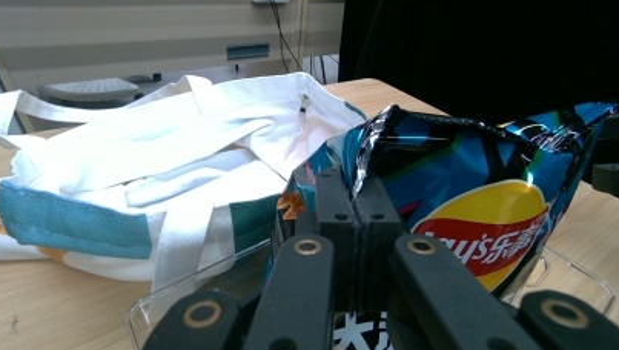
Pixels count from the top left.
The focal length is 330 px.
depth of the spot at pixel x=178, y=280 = 188 millimeters.
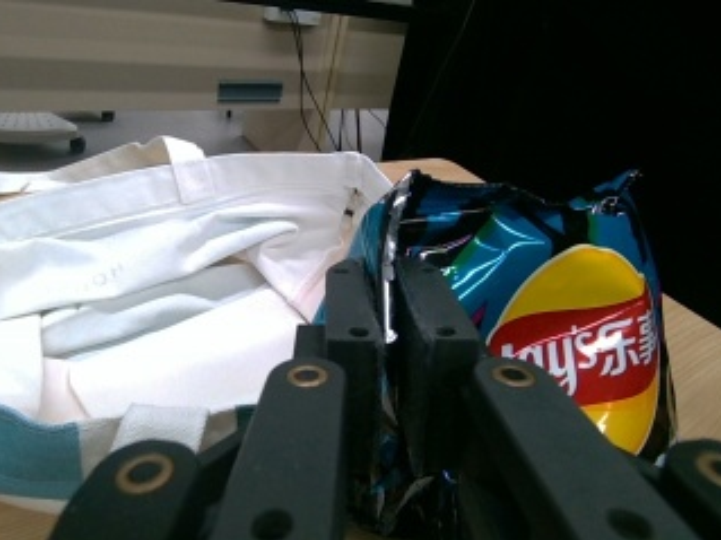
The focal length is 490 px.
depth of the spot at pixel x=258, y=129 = 1896 millimeters.
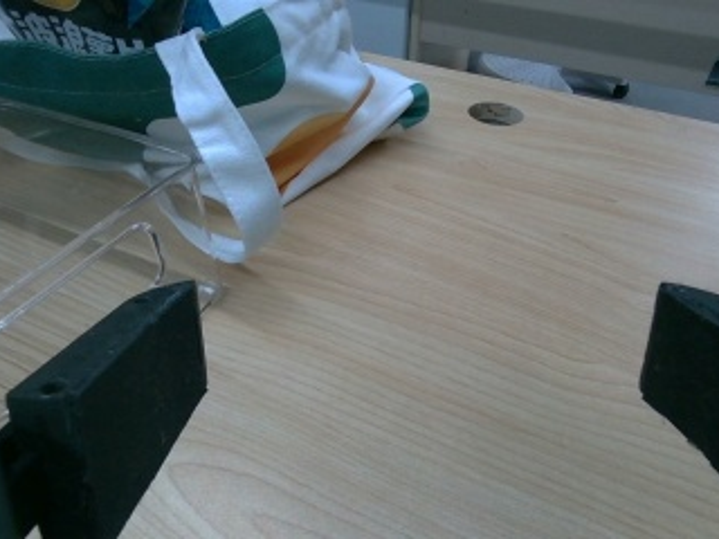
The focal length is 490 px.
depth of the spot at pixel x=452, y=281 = 266 millimeters.
